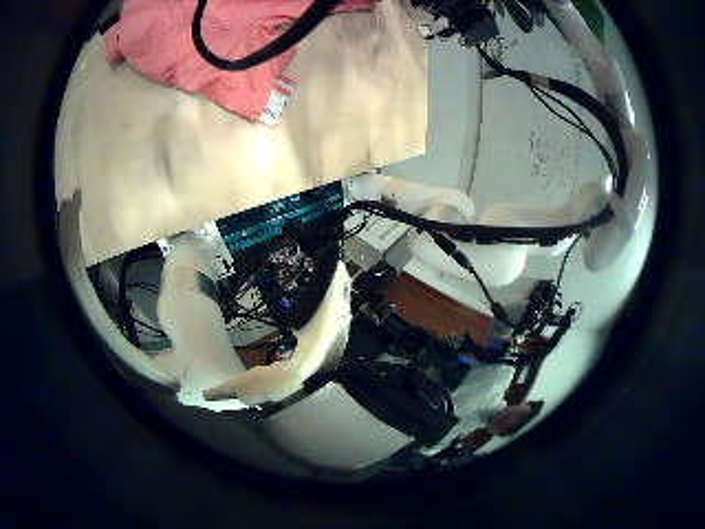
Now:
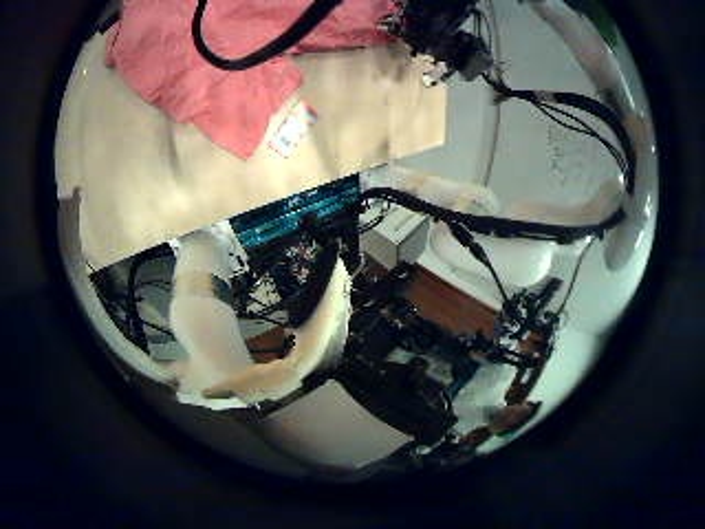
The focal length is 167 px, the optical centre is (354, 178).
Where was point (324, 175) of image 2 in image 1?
[308, 180]
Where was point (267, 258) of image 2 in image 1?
[252, 263]
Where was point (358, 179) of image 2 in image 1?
[340, 186]
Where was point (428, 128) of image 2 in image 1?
[410, 135]
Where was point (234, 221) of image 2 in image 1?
[221, 223]
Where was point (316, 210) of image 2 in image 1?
[298, 216]
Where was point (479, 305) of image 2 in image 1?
[464, 308]
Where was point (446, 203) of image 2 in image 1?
[425, 211]
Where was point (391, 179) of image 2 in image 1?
[373, 188]
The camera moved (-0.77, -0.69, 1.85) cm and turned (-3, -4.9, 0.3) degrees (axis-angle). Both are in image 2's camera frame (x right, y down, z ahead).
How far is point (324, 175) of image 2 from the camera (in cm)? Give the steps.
Match in image 1: (308, 180)
Lens distortion: small
With the camera's turn undone = (308, 180) rotated by (3, 4.9, -0.3) degrees = (323, 171)
Disparity in y = 171 − 175 = -4 px, too small to triangulate
Depth ≈ 32.5 cm
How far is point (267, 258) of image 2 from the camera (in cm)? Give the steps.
Match in image 1: (252, 263)
Lens distortion: too large to triangulate
Depth ≈ 35.7 cm
